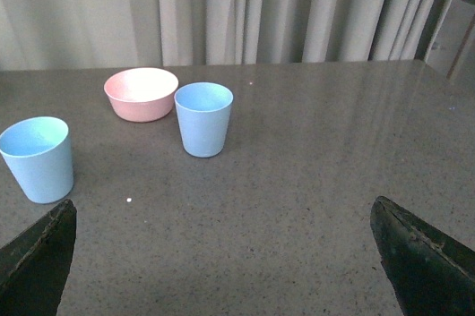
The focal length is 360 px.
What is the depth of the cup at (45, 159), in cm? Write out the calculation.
Physical span ~ 10.1 cm
Edges: (23, 121), (66, 194)
Span in the image = sqrt((66 - 23)**2 + (194 - 121)**2) = 85 px
Distance from the camera = focal length * physical span / span in the image = 360 * 10.1 / 85 = 42.8 cm
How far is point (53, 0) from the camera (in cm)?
68.0
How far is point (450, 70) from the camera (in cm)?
77.6
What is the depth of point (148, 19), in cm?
70.5
